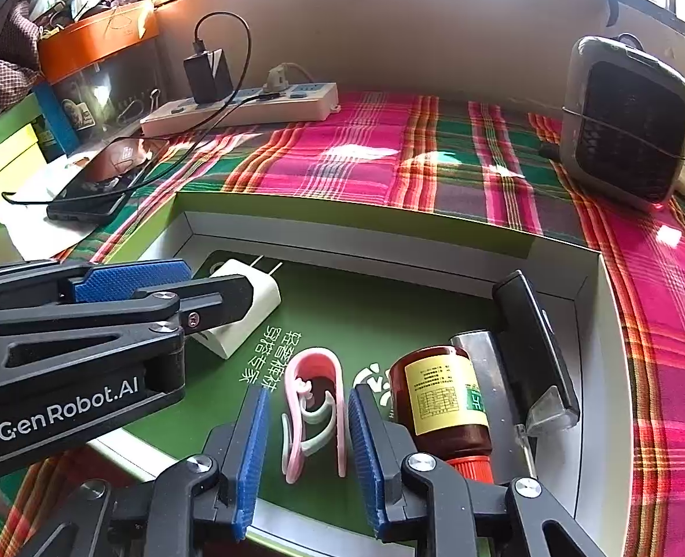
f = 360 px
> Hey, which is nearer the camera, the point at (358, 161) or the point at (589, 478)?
The point at (589, 478), it seems.
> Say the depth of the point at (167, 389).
Its depth is about 6.6 centimeters.
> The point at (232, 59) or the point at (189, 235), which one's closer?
It's the point at (189, 235).
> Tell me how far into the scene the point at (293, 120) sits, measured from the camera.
Maybe 35.6 centimeters.
